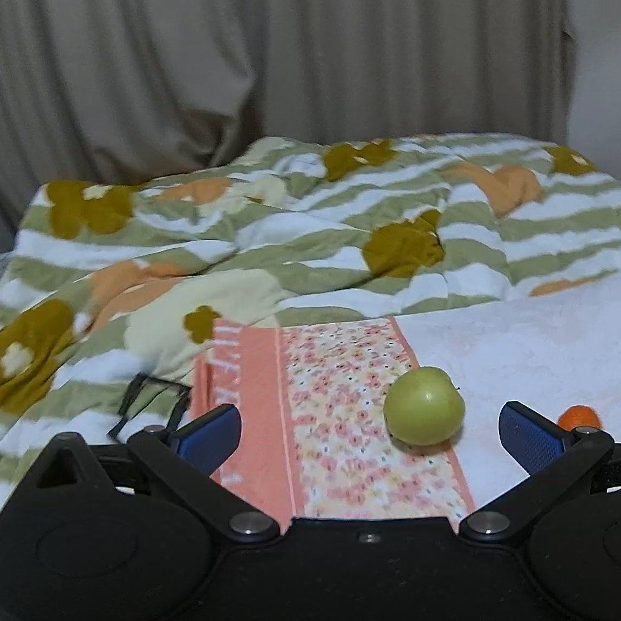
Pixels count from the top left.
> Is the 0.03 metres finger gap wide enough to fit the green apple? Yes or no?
no
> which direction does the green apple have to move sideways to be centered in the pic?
left
